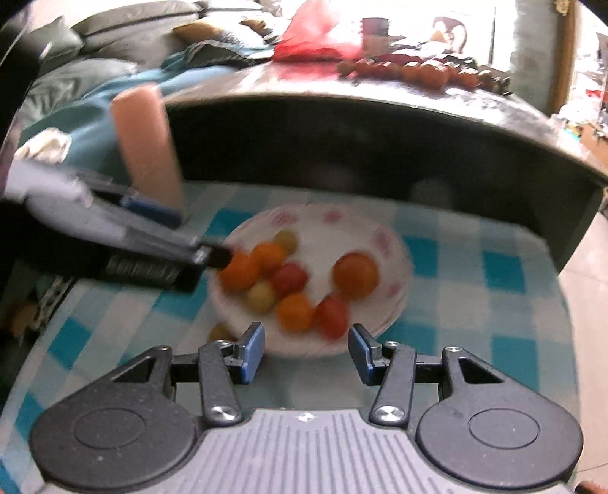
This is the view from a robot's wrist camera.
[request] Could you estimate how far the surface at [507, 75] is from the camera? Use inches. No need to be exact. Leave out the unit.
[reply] 17
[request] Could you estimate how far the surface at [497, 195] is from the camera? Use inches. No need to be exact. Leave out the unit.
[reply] 11
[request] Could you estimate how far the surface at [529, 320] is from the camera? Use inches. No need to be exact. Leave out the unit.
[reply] 8
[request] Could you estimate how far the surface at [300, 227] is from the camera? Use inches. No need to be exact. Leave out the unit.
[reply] 12
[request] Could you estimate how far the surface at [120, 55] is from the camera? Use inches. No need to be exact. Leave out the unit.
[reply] 27
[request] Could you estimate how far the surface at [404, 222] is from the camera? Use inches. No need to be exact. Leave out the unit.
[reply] 13
